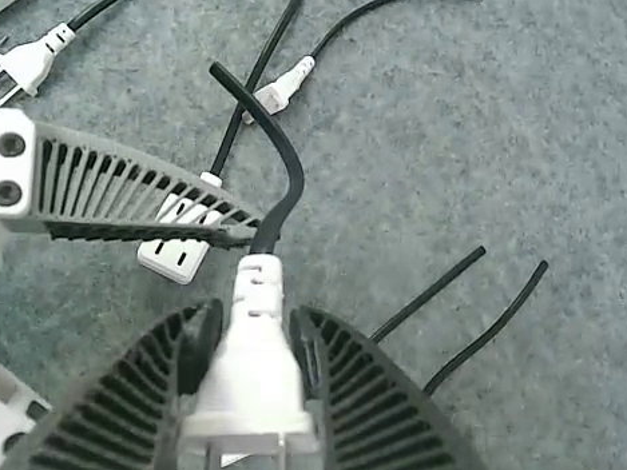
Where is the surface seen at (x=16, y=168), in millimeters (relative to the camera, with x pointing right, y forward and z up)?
(-69, 138, 15)

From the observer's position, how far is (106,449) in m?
0.088

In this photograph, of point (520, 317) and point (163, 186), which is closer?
point (163, 186)

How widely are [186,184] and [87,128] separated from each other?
154mm

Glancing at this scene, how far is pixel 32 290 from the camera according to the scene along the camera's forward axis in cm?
29.3

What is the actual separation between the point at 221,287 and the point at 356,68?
5.75 inches

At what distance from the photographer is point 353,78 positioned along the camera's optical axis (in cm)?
34.3

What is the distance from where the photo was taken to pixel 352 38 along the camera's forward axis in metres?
0.348

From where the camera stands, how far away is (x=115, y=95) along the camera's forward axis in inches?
12.44

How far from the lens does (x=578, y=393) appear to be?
1.102ft

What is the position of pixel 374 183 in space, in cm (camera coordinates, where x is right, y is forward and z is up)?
(3.4, 33.3, 2.8)

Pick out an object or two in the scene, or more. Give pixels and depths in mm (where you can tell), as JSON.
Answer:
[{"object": "white two-prong plug", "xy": [252, 390], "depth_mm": 116}, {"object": "smaller loose plug", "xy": [285, 88], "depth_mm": 317}, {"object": "white outlet socket", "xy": [174, 250]}, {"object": "grey carpet", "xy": [551, 140], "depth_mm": 363}]

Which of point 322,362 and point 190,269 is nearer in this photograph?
point 322,362

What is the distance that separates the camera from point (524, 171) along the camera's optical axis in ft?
1.165

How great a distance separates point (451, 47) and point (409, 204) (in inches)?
4.04

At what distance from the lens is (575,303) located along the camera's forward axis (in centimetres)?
34.6

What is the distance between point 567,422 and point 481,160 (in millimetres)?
150

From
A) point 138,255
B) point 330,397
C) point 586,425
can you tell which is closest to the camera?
point 330,397
